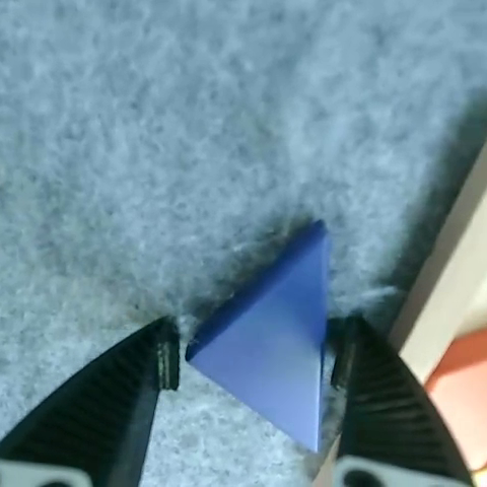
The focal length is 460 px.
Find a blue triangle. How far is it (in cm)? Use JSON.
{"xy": [259, 347], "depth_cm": 10.7}
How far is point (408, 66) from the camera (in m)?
0.087
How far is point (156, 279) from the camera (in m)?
0.112
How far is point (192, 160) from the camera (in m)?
0.098
